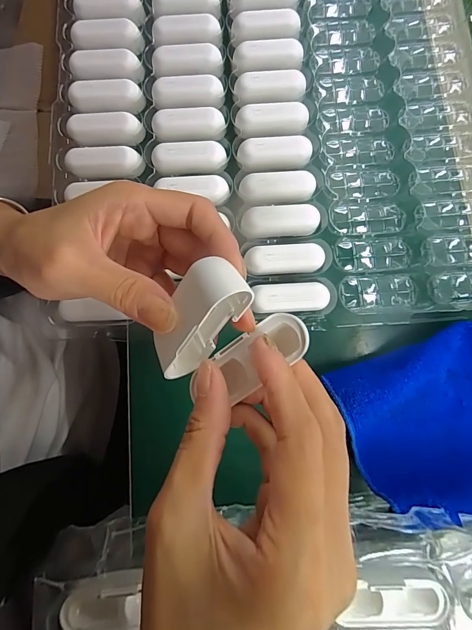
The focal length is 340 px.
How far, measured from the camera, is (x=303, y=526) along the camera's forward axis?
134 mm

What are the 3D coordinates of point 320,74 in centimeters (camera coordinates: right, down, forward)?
(8.1, -22.9, 27.7)

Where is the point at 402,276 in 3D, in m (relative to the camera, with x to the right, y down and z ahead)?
(0.140, -0.039, 0.292)

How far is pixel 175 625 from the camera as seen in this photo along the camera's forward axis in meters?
0.148

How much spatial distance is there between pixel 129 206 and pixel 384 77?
0.916ft

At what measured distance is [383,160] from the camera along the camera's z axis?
287 mm

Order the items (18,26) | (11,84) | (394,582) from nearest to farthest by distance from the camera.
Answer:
(394,582), (11,84), (18,26)

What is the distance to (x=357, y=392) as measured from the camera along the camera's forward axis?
0.271 metres

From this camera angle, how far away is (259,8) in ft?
0.824

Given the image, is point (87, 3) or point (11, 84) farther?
point (11, 84)

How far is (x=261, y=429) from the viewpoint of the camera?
0.625 feet

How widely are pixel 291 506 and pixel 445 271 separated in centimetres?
24.1

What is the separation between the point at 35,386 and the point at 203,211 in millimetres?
252

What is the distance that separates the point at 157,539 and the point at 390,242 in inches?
10.10

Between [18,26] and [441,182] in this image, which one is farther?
[18,26]

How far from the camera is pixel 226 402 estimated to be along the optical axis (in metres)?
0.170

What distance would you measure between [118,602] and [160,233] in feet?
0.696

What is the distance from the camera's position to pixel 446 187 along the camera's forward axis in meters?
0.288

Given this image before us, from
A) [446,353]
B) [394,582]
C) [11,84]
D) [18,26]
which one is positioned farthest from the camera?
[18,26]

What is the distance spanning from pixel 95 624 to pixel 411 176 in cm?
38.1

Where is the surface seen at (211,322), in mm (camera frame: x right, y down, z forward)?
(-13, -1, 177)

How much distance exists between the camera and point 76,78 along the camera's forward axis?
0.255 metres
